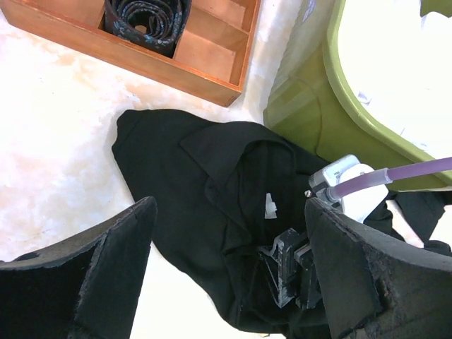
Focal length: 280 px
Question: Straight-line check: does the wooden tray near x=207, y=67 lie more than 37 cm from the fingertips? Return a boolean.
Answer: false

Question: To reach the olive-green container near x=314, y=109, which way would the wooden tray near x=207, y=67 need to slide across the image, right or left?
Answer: right

